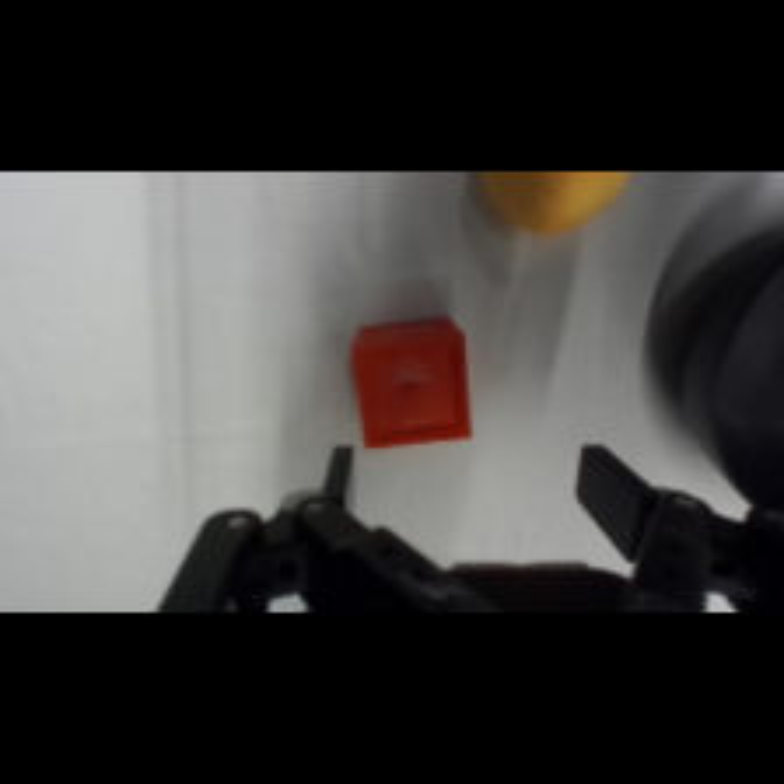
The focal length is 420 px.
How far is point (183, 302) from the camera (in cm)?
24.3
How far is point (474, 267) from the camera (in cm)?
23.7
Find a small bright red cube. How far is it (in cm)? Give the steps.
Position in the image: (411, 379)
Edge pixels: (360, 389), (468, 378)
Apparent size = sqrt((468 - 360)^2 + (389 - 378)^2) = 109 px
Physical size ≈ 5.2 cm
Depth = focal length * physical size / apparent size = 420 * 5.2 / 109 = 20.0 cm
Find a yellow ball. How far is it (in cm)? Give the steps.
Position in the image: (540, 201)
Edge pixels: (495, 203), (607, 203)
Apparent size = 607 - 495 = 112 px
Physical size ≈ 4.8 cm
Depth = focal length * physical size / apparent size = 420 * 4.8 / 112 = 18.0 cm
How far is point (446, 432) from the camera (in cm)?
21.1
